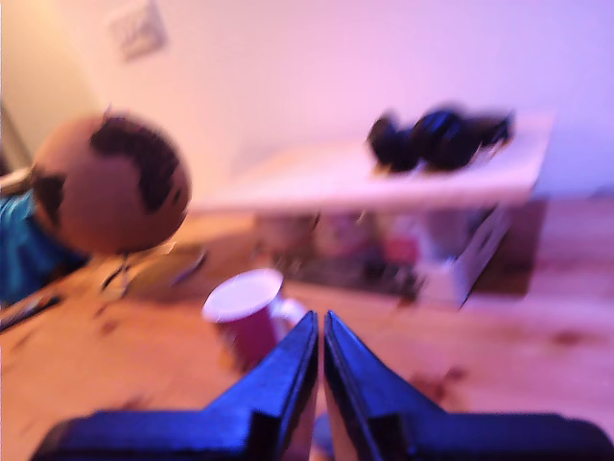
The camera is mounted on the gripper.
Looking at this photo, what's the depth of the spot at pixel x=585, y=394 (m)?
0.341 metres

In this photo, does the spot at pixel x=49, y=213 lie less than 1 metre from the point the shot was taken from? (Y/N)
Y

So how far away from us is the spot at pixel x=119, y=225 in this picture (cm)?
68.3 centimetres

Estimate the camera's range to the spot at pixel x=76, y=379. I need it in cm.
55.6 centimetres

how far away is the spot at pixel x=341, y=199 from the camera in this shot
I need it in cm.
49.9 centimetres

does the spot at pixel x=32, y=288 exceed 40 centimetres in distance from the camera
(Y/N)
Y

